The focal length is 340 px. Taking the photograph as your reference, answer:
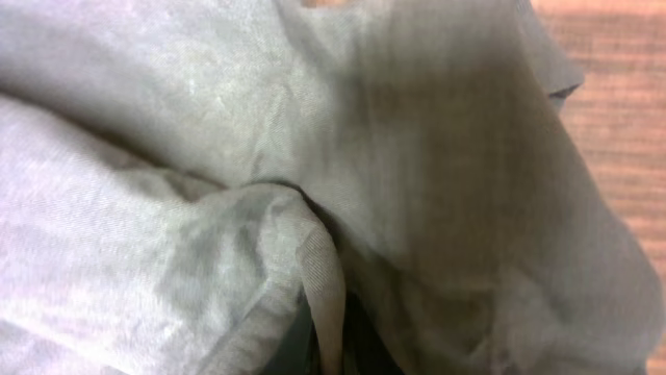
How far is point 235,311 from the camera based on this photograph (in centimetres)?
10.4

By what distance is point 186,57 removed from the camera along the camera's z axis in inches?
4.21

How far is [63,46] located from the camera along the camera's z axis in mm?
111

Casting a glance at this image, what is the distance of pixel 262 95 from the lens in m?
0.104

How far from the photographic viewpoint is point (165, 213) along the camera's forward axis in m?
0.107

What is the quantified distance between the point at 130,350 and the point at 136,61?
0.094m

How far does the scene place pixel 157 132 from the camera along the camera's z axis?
0.367 ft

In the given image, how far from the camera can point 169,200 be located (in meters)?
0.106

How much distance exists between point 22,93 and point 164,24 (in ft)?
0.188

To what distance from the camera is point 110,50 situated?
110 mm

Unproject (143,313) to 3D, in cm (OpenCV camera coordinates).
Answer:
(-6.0, 4.1, 10.7)

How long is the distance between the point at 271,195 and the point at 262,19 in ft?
0.174

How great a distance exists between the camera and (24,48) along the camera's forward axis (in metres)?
0.112

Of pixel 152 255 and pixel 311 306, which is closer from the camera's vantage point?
pixel 311 306

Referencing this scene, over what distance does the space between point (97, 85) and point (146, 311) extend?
76 mm

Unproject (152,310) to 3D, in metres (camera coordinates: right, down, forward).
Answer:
(-0.057, 0.040, 0.107)

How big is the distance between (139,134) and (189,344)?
7.0 centimetres

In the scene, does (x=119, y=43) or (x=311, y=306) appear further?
(x=119, y=43)

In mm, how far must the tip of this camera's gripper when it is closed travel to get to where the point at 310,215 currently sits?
28

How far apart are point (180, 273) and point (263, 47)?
0.246 ft

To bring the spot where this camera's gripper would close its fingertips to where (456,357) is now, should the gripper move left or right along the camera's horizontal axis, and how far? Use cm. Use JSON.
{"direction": "right", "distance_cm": 3.7}

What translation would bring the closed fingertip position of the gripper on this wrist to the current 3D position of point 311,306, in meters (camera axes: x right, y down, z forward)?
(-0.004, -0.006, -0.015)

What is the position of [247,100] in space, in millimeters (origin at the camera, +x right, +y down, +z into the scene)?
(-26, -27, 105)
